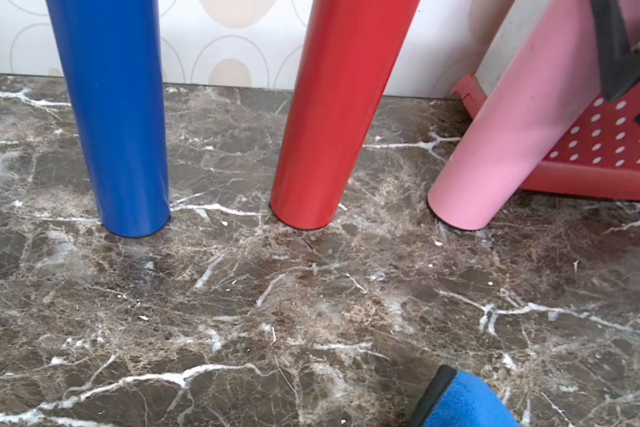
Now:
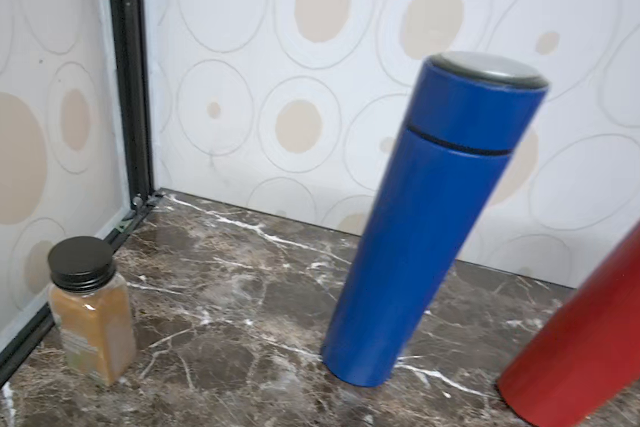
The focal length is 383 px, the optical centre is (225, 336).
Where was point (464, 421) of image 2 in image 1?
[239, 242]
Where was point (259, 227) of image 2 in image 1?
[24, 93]
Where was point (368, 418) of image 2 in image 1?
[149, 265]
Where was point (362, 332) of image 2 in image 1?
[109, 178]
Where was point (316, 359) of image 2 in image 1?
[95, 222]
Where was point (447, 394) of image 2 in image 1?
[224, 223]
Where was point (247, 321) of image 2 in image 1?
[17, 202]
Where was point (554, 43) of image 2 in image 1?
out of view
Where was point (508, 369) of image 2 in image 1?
[274, 182]
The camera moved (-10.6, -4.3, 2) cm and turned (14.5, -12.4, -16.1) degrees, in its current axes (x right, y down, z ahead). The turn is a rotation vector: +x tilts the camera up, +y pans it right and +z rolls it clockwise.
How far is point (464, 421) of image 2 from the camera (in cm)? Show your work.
Match in image 1: (239, 242)
Lens distortion: small
With the camera's turn undone = (239, 242) rotated by (-14.5, 12.4, 16.1) degrees = (334, 358)
Disparity in x = 334 - 464 = -130 px
Pixels from centre = 334 - 225 = 109 px
Depth = (focal length · move right - pixels from centre · move ahead) / disparity = (383 · (-10.6) - 109 · 2) / (-130) = (-4059.8 - 218) / (-130) = -4277.8 / (-130) = 32.9 cm
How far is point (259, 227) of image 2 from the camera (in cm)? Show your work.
Match in image 1: (24, 93)
Lens distortion: small, but non-square pixels can throw off triangulation
Depth by eye ≈ 49.8 cm
